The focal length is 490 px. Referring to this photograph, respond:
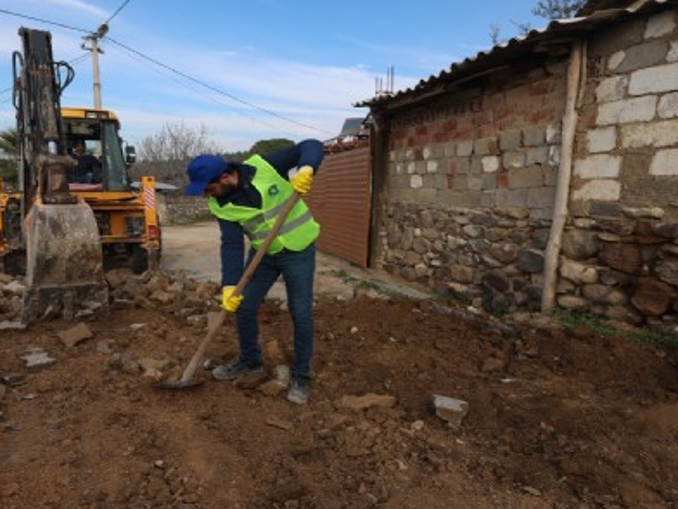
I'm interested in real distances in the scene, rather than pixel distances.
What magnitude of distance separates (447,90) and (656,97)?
231 centimetres

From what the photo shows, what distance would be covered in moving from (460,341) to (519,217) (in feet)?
5.49

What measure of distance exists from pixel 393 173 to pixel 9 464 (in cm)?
636

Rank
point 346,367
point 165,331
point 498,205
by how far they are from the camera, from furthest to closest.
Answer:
1. point 498,205
2. point 165,331
3. point 346,367

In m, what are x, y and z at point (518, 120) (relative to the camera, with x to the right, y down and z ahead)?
(1.85, -1.42, 5.36)

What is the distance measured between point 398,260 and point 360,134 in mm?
2723

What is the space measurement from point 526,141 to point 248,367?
3.69 m

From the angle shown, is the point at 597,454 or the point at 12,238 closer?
the point at 597,454

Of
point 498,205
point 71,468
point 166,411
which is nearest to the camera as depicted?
point 71,468

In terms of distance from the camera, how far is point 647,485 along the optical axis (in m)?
2.55

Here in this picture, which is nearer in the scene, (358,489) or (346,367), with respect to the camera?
(358,489)

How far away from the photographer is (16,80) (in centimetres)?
529

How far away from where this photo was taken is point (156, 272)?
6.83m

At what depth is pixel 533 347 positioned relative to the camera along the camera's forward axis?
4.29 metres

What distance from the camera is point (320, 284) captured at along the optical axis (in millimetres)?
7029

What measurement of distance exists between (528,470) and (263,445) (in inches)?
54.5

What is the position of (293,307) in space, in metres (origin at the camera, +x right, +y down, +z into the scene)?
(-0.33, 0.36, 3.29)

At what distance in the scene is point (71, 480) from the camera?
2278 mm

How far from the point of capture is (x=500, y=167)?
562cm

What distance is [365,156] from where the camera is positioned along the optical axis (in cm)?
806

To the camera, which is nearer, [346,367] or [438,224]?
[346,367]

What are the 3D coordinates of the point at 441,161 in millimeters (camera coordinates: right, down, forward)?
(1309, -1219, 6561)

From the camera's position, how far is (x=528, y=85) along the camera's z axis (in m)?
5.21
